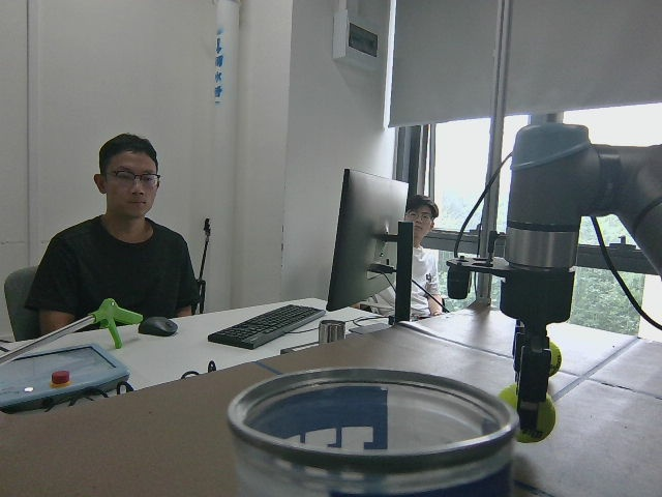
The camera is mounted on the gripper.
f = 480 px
**From the camera, how far is the spot at pixel <512, 282> (centimetres)?**
51.2 centimetres

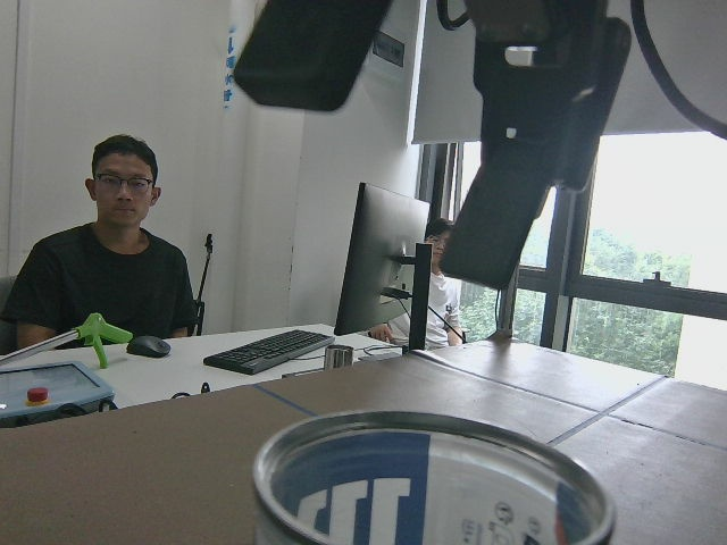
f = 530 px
**From the camera, how far is the spot at pixel <58, 170> (centimetres)?**
240.4 centimetres

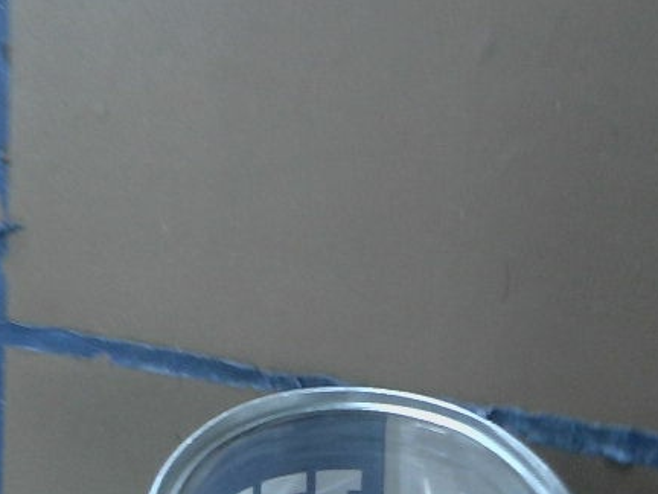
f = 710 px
**From the camera, how far is the spot at pixel <613, 375> (centimetres)?**
21.1 centimetres

